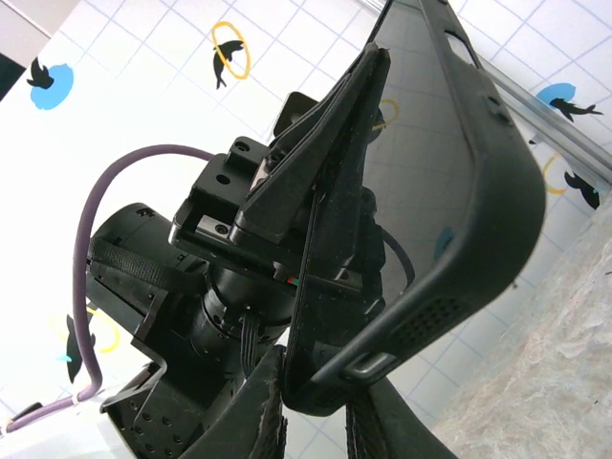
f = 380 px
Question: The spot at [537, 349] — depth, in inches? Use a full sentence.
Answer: In this image, the depth of the spot at [537, 349] is roughly 19.5 in.

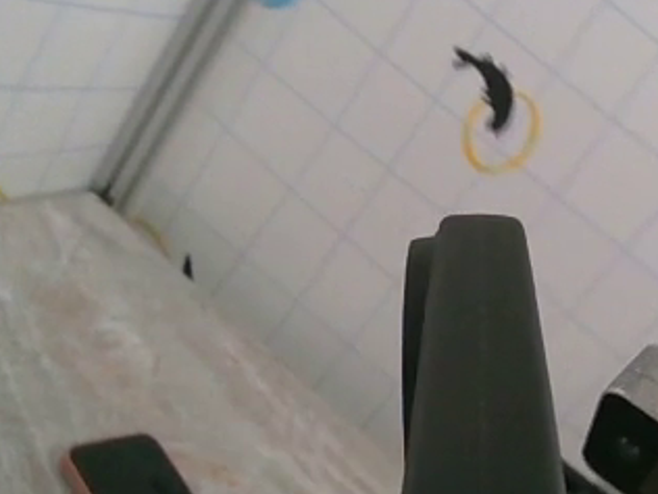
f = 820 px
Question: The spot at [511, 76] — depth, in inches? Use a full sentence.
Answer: In this image, the depth of the spot at [511, 76] is roughly 28.8 in.

